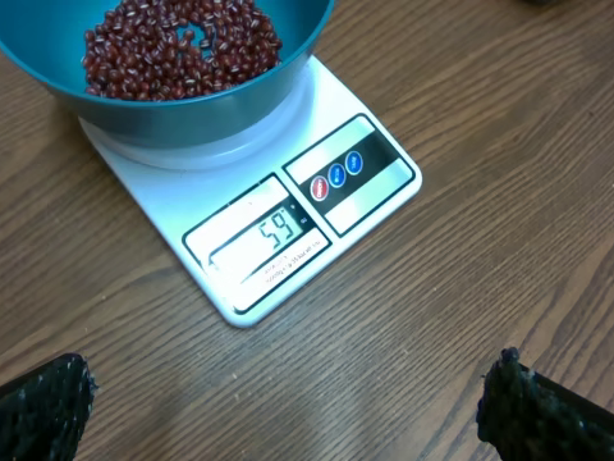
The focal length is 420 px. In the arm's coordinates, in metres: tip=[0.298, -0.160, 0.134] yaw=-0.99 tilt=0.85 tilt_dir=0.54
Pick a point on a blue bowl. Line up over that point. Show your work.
Blue bowl: pixel (35, 27)
Where the gripper would land: (276, 391)
Offset right in the picture: about -0.130 m
Offset up in the picture: about 0.169 m
Picture right, in the arm's axes = (cos(yaw), sin(yaw)) = (cos(-0.99), sin(-0.99)) = (0.549, -0.836)
Picture up, in the arm's axes = (-sin(yaw), cos(yaw)) = (0.836, 0.549)
Move = offset right * picture right + offset up * picture up = -0.130 * (0.549, -0.836) + 0.169 * (0.836, 0.549) = (0.070, 0.201) m
Target = tip + move = (0.298, -0.160) + (0.070, 0.201) = (0.368, 0.041) m
Length of the move = sqrt(0.070^2 + 0.201^2) = 0.213 m
Already lined up (within 0.02 m)? 0.213 >= 0.02, so no
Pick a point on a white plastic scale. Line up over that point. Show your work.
White plastic scale: pixel (260, 215)
Where the gripper would land: (276, 391)
Offset right in the picture: about -0.013 m
Offset up in the picture: about 0.095 m
Picture right, in the arm's axes = (cos(yaw), sin(yaw)) = (cos(-0.99), sin(-0.99)) = (0.549, -0.836)
Picture up, in the arm's axes = (-sin(yaw), cos(yaw)) = (0.836, 0.549)
Move = offset right * picture right + offset up * picture up = -0.013 * (0.549, -0.836) + 0.095 * (0.836, 0.549) = (0.072, 0.063) m
Target = tip + move = (0.298, -0.160) + (0.072, 0.063) = (0.370, -0.097) m
Length of the move = sqrt(0.072^2 + 0.063^2) = 0.096 m
Already lined up (within 0.02 m)? 0.096 >= 0.02, so no
